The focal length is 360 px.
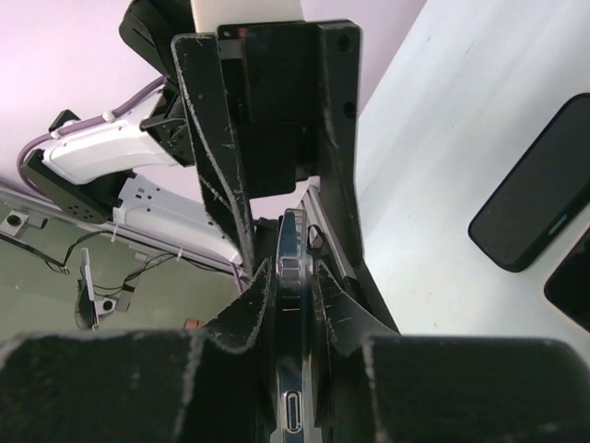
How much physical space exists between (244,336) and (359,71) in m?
0.16

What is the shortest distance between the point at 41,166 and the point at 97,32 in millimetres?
395

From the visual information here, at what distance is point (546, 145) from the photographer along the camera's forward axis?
306 millimetres

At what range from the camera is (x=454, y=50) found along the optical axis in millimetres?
521

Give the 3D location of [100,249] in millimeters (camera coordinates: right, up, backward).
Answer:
(-494, -64, -892)

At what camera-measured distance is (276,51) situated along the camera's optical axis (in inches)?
7.41

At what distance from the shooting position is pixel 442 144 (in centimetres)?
46.1

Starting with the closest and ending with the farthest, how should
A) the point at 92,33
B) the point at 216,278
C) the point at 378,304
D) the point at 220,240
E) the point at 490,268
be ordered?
1. the point at 490,268
2. the point at 378,304
3. the point at 220,240
4. the point at 92,33
5. the point at 216,278

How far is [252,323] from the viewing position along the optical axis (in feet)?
0.27

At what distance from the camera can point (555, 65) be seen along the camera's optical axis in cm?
34.2

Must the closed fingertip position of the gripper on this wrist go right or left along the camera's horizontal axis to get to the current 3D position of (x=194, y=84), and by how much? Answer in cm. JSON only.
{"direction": "left", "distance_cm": 4.9}

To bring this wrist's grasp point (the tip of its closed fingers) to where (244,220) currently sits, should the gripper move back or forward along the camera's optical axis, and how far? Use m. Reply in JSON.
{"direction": "forward", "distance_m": 0.022}

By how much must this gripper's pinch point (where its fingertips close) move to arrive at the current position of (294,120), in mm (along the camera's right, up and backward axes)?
(-2, 78, -62)

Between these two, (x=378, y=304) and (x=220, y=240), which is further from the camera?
(x=220, y=240)

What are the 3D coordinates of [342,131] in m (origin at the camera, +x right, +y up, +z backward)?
(0.023, 0.048, -0.188)

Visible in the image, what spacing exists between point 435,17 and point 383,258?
445 millimetres

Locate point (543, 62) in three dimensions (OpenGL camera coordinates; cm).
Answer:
(24.6, 16.3, -35.9)

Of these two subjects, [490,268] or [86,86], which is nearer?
[490,268]

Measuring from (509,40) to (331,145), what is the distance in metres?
0.37

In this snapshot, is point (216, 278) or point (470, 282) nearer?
point (470, 282)

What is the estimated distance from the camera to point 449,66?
517mm

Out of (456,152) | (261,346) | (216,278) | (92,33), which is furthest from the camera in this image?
(216,278)

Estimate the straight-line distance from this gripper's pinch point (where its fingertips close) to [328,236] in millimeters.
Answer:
530

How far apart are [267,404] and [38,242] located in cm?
102.5

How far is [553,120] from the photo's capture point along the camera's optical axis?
308 mm

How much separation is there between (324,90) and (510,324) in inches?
9.33

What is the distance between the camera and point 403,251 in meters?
0.45
